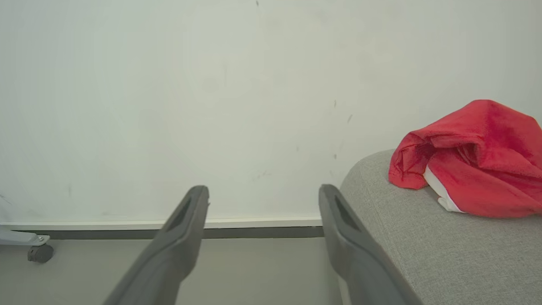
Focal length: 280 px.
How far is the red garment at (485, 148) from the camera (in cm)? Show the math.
Real size: about 13.6 cm
Edge pixels: (481, 216), (488, 100)
Size in the image = sqrt((488 - 481)^2 + (216 - 100)^2) = 116 px
Distance from the camera = focal length * real size / size in the image = 280 * 13.6 / 116 = 32.8 cm
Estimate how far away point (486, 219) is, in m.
0.304
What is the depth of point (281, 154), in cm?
69.4
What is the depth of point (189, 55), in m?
0.596
